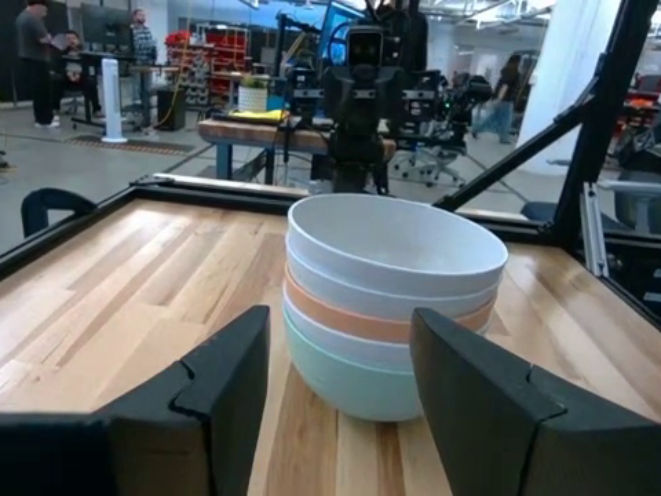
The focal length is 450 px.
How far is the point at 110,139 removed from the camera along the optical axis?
483.5cm

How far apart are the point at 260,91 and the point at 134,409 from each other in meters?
2.133

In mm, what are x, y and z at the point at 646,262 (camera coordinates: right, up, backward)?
(518, -24, -752)

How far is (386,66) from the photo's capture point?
0.564m

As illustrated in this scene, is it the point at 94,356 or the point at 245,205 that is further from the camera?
the point at 245,205

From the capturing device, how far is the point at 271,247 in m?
0.624

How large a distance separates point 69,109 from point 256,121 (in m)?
4.507

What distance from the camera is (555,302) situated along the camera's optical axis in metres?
0.561

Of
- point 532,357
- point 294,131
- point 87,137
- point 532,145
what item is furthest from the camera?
point 87,137

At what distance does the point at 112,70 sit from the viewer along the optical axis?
4.500 m

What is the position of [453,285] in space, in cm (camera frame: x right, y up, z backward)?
(6.8, -2.1, -25.1)

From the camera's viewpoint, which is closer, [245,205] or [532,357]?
[532,357]

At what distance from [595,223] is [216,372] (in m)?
0.754

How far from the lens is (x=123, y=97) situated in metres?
5.107

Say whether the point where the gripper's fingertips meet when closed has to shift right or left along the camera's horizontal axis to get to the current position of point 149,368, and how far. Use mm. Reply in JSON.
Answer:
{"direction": "left", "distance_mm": 153}

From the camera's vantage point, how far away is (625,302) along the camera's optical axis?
58.1cm

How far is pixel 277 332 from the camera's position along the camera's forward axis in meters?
0.428

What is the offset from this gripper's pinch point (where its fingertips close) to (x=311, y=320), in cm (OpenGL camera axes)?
(-1.6, -2.5, -17.0)

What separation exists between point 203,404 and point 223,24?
547.8 centimetres

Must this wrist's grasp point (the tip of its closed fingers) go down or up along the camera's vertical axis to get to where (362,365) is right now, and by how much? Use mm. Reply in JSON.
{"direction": "down", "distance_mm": 53}

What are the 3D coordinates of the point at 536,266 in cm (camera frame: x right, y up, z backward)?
(29.9, -2.7, -66.4)

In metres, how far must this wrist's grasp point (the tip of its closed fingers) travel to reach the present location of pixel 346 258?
0.144

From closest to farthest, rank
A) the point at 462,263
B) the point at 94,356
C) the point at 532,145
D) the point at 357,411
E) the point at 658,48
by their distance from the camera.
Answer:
the point at 357,411 → the point at 462,263 → the point at 94,356 → the point at 532,145 → the point at 658,48

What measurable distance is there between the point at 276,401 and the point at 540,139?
59.0cm

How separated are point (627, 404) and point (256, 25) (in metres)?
5.208

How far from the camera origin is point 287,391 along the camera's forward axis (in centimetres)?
35.2

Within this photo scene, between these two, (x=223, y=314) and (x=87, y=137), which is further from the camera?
(x=87, y=137)
